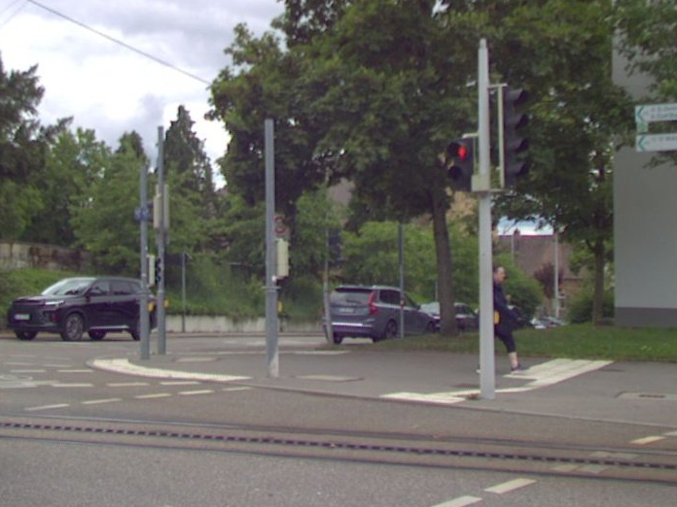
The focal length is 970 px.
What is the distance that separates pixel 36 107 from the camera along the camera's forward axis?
26.7 metres

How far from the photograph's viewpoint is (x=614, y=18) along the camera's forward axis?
17076mm

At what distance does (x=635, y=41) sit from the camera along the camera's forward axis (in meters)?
18.0

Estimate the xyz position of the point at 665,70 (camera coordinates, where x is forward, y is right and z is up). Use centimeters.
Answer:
(1710, 545, 302)

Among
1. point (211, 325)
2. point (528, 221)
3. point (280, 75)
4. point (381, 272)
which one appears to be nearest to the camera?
point (280, 75)

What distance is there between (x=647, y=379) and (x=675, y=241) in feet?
21.9

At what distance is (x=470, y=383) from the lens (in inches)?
565

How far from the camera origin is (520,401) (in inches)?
442

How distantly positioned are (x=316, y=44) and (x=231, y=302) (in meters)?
18.6

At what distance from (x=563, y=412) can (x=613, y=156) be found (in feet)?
38.0

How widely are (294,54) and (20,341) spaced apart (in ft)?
44.0

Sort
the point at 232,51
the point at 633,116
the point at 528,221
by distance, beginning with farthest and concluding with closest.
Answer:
the point at 528,221 > the point at 232,51 > the point at 633,116

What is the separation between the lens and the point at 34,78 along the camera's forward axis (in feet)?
85.6

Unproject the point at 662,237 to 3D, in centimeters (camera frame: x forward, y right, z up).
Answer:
(2058, 648, 32)

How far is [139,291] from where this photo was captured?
1645 cm

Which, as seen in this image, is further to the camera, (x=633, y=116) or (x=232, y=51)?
(x=232, y=51)

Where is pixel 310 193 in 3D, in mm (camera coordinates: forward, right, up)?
(21176, -658, 1270)

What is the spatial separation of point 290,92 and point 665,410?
9.03 metres

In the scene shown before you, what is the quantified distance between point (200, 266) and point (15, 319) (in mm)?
31342

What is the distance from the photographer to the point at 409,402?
10897 millimetres

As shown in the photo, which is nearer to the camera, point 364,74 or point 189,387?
point 189,387

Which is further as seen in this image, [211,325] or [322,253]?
[322,253]

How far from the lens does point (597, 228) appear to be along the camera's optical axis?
29.9 meters
